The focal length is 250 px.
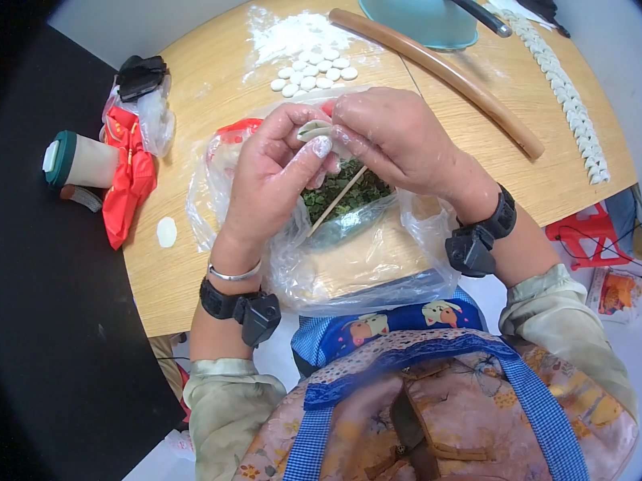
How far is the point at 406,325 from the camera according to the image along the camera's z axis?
345 mm

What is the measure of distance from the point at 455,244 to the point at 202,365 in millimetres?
319

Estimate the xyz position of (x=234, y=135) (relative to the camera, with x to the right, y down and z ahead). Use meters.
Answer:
(-0.094, -0.111, 0.235)

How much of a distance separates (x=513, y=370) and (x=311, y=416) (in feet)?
0.634

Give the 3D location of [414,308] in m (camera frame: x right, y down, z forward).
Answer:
(0.150, 0.111, 0.371)

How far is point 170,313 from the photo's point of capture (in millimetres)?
349

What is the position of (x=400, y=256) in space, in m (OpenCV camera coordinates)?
(0.092, 0.018, 0.279)

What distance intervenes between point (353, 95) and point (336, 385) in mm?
264

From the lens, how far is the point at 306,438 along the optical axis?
0.543 feet

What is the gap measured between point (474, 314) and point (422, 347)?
0.782ft

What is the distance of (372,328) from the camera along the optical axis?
360mm

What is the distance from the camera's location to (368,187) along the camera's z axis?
0.276 m

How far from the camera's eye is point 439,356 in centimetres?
19.5

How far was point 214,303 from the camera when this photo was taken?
235mm

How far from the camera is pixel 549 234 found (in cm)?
87.5

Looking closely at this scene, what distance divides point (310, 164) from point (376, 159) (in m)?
0.048

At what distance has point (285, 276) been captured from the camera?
27.3 cm
